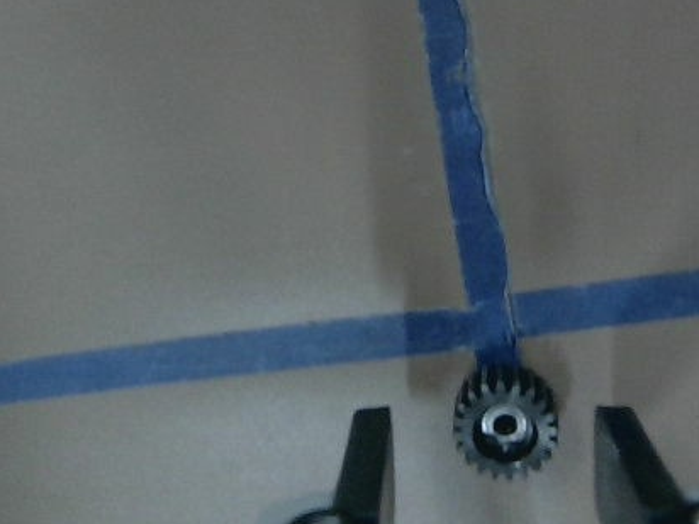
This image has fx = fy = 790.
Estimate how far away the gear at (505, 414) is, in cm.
16.5
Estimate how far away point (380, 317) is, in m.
0.17
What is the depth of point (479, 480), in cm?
17.6
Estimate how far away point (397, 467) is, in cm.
17.8
